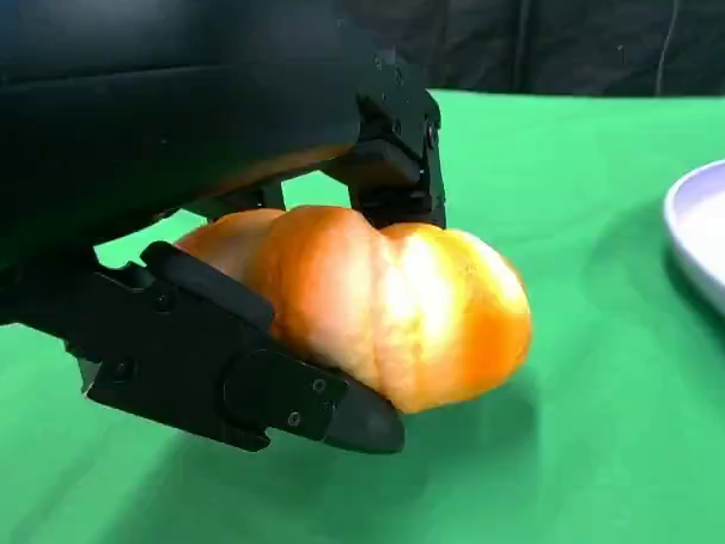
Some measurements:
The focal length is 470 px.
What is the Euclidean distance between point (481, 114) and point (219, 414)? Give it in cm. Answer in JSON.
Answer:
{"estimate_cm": 42.2}
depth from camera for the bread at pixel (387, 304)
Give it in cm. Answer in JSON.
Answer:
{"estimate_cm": 10.1}
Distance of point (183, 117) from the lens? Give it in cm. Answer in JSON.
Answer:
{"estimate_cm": 6.3}
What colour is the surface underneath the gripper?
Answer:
The surface is bright green.
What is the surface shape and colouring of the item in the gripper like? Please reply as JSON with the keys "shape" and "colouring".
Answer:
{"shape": "rounded, bulging segments with creases between them", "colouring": "patches of orange and pale cream"}
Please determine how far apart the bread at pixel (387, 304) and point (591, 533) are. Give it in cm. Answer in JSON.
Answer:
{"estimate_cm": 8.1}
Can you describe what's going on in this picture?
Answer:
A black robotic gripper is holding what looks like a plump, segmented bread roll above a green surface. The edge of a pale, round dish shows at the right, and dark material fills the background.
